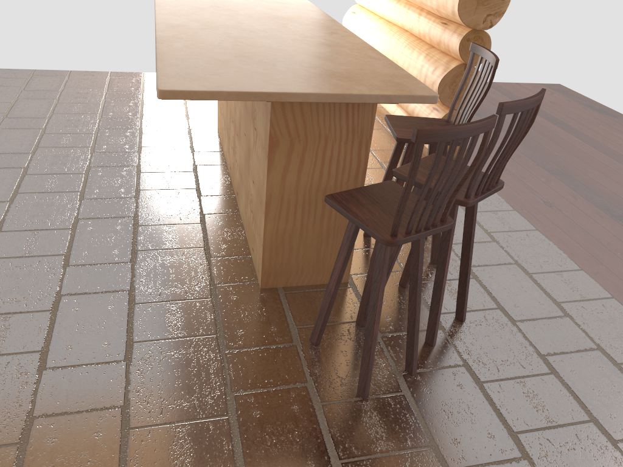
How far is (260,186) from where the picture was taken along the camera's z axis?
9.70 ft

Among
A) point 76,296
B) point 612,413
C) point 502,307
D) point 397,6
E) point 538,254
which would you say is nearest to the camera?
point 612,413

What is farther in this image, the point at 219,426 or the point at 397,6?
the point at 397,6

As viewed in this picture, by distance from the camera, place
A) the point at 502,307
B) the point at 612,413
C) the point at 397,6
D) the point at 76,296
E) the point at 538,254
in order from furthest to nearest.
the point at 397,6 → the point at 538,254 → the point at 502,307 → the point at 76,296 → the point at 612,413

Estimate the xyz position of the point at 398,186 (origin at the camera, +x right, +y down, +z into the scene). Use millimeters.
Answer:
(395, -212, 2457)

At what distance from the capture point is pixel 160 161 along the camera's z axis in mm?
4443

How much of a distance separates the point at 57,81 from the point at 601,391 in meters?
5.89

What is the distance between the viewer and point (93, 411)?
2282 mm

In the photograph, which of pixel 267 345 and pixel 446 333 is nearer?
pixel 267 345

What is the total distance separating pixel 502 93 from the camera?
23.9ft

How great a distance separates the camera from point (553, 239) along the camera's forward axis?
12.9ft

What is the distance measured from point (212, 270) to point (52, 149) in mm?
2165

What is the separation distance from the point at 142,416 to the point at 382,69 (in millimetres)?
1937

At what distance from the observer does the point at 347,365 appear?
8.71 ft

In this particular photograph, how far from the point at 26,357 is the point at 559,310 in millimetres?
2886

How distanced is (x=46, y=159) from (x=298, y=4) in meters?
2.32

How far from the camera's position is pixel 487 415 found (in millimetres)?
2468

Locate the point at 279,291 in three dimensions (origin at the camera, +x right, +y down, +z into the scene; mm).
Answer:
(-184, 334, 3106)

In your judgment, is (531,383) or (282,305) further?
(282,305)

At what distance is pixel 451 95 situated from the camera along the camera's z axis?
4.77 meters

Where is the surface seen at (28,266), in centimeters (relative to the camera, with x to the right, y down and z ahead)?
(-162, 19, 308)

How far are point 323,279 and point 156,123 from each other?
284cm

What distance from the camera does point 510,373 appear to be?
8.91ft
